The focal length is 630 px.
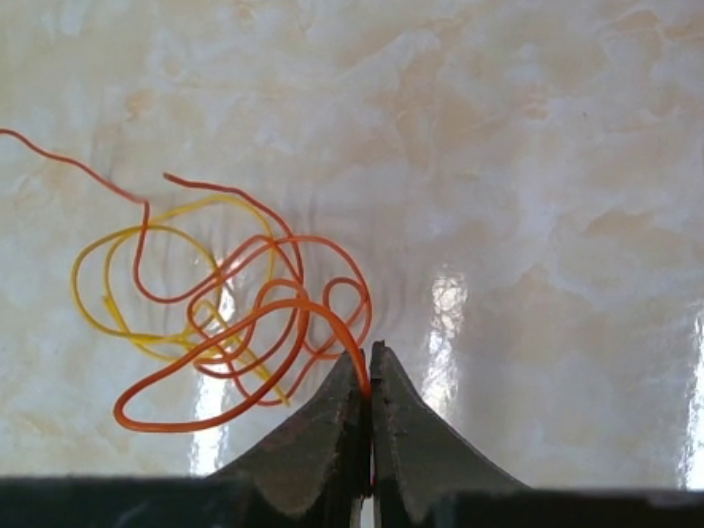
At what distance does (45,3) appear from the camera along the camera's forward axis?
11.52 inches

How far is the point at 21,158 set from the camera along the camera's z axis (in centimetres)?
29.0

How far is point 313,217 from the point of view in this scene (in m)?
0.242

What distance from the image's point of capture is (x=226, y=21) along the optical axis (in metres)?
0.261

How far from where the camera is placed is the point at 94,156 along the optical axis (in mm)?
277

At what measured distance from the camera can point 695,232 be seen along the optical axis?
0.198 meters

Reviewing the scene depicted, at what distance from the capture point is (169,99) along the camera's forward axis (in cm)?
26.7

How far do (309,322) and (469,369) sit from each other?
0.063 metres

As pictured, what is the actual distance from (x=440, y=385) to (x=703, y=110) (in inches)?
5.05

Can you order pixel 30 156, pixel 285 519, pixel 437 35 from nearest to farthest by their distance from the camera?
1. pixel 285 519
2. pixel 437 35
3. pixel 30 156

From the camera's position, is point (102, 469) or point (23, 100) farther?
point (23, 100)

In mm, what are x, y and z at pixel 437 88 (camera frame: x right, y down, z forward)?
(32, -65, 230)

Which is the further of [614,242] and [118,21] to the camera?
[118,21]

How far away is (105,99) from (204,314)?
10.6 centimetres

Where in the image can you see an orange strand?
[291, 304]

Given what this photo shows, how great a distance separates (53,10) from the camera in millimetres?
291

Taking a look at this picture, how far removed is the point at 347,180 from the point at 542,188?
0.238 ft

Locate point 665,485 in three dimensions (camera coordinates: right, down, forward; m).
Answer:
(0.102, 0.072, 0.195)
